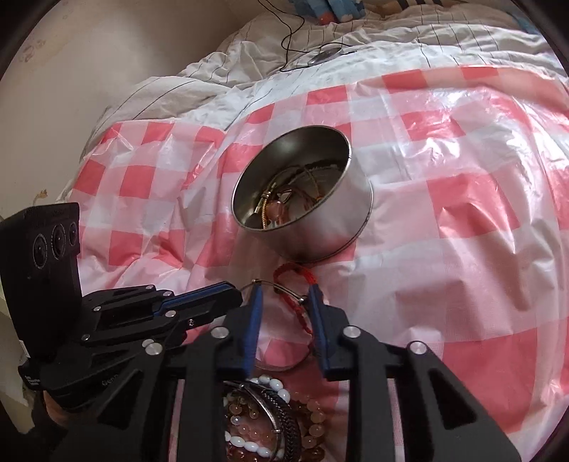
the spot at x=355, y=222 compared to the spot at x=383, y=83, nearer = spot at x=355, y=222
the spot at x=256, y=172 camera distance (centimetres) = 18.8
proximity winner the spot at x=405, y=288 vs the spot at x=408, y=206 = spot at x=405, y=288
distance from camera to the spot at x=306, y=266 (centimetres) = 15.9
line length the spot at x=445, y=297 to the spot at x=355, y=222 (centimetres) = 7.6
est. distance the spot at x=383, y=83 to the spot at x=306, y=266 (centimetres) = 26.2
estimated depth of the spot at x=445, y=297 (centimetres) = 8.8
